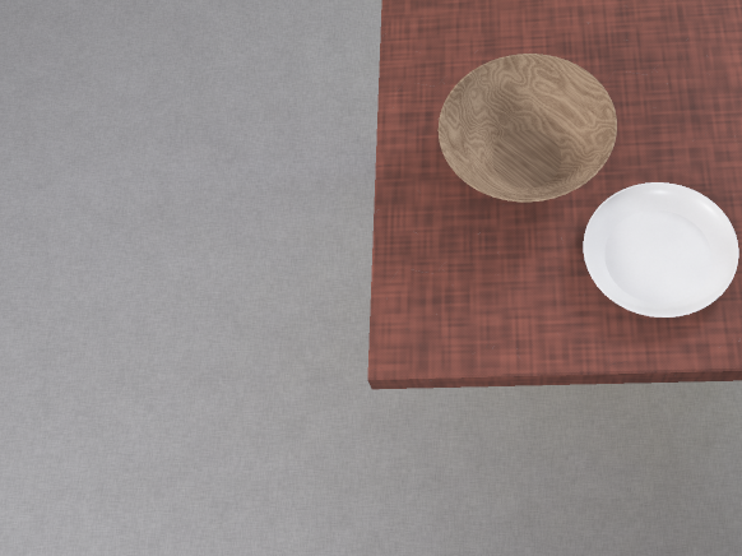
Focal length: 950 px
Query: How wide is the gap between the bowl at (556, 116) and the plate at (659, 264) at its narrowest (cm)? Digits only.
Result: 3.3
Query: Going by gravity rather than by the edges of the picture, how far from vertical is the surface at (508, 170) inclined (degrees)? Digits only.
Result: 90
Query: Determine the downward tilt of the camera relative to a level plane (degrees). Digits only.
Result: 62
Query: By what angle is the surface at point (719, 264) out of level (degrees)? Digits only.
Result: 30
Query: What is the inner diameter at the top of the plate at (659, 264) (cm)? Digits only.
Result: 13.8
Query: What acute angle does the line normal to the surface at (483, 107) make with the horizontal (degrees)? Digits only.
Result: 41
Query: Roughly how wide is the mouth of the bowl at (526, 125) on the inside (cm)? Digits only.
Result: 16.4
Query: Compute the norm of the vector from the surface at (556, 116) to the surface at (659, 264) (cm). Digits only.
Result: 18.4
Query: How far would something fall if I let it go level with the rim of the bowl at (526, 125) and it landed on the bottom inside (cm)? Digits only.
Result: 5.8
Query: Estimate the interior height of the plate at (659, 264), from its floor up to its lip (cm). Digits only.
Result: 1.6
